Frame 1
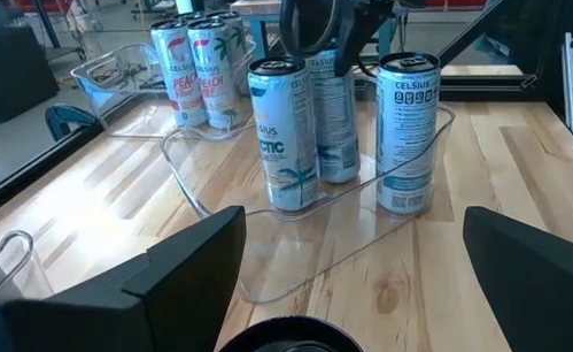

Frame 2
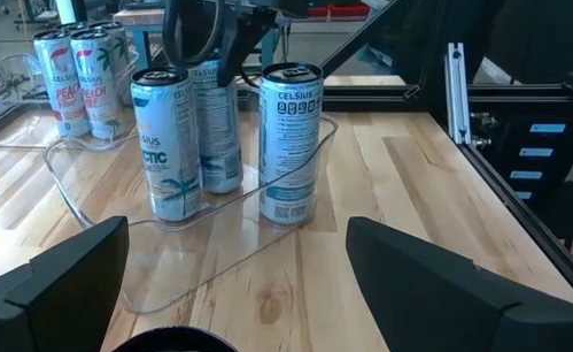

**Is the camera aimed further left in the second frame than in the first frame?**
no

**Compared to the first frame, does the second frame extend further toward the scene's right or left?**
right

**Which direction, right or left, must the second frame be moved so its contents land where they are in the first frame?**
right

